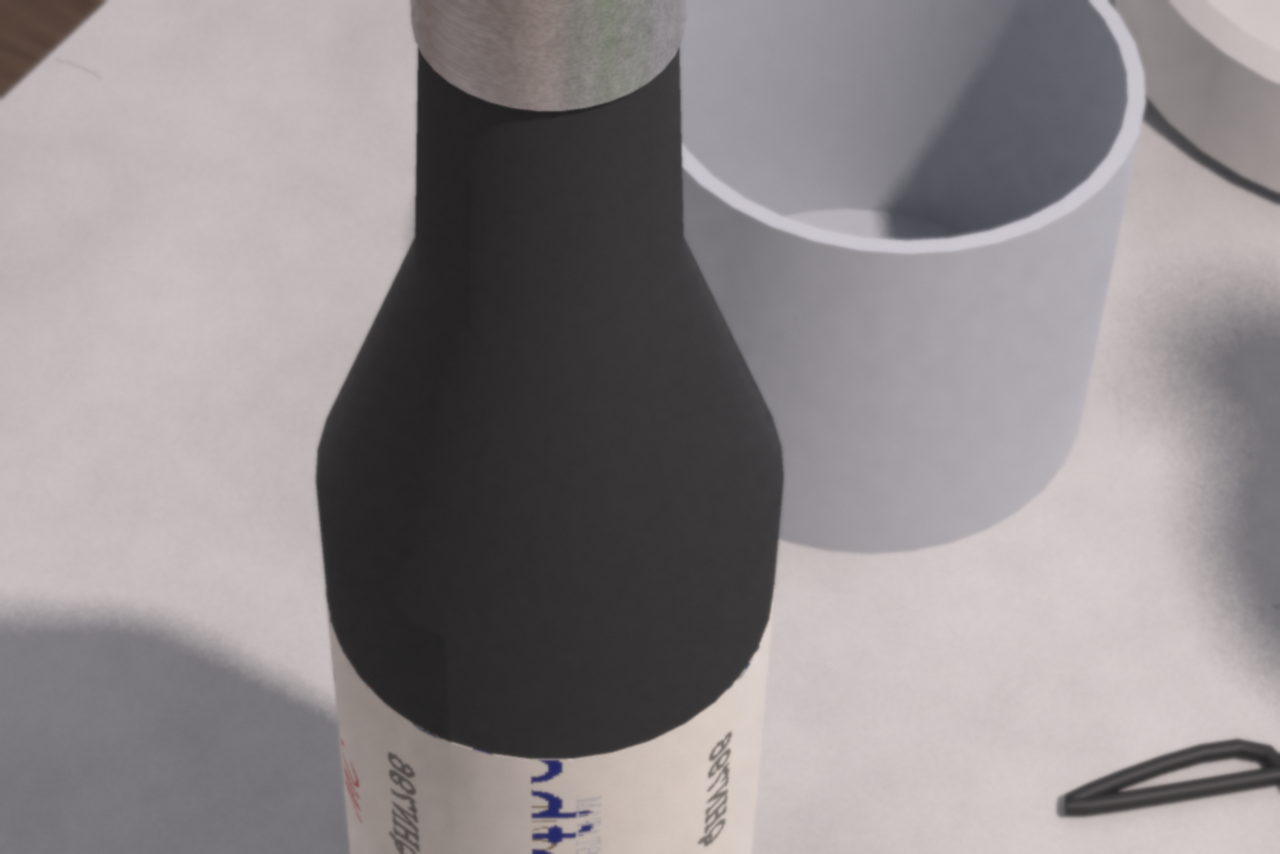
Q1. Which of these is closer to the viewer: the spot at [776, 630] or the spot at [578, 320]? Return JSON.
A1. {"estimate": "spot at [578, 320]"}

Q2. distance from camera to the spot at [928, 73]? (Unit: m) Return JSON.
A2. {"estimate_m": 0.576}

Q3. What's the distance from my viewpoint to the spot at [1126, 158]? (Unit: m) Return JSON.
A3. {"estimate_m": 0.510}

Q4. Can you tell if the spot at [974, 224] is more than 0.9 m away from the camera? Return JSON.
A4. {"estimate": false}

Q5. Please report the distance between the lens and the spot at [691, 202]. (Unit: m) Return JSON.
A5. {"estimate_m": 0.509}

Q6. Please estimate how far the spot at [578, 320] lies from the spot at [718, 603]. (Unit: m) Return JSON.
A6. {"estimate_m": 0.049}

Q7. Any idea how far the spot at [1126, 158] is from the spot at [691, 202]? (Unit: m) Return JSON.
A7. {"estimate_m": 0.074}

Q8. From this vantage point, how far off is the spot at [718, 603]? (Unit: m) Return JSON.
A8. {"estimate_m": 0.375}

